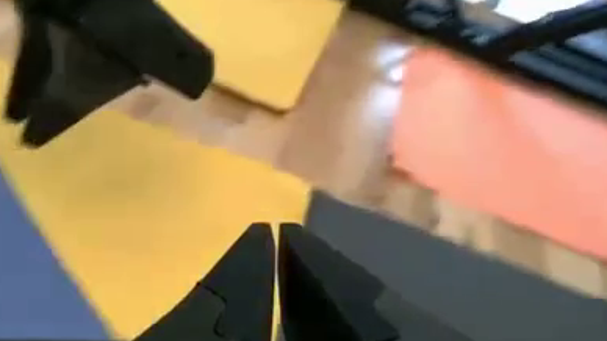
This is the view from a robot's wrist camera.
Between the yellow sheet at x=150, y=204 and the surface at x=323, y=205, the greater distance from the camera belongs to the surface at x=323, y=205.
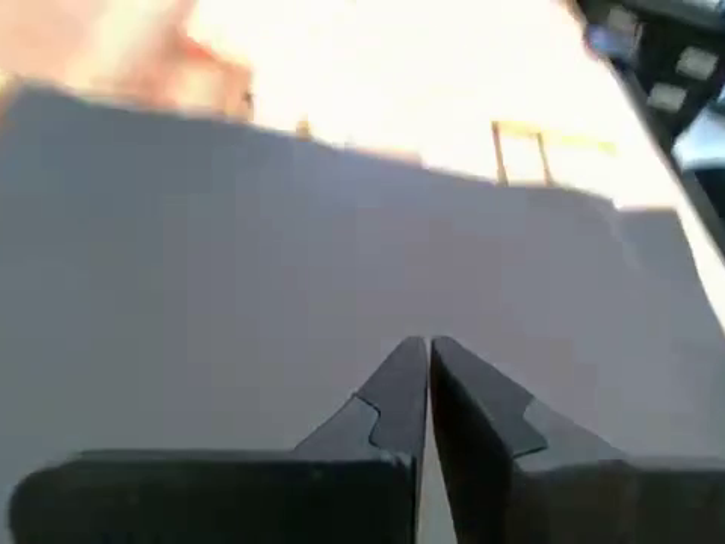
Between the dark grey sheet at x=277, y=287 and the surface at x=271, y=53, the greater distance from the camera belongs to the surface at x=271, y=53.
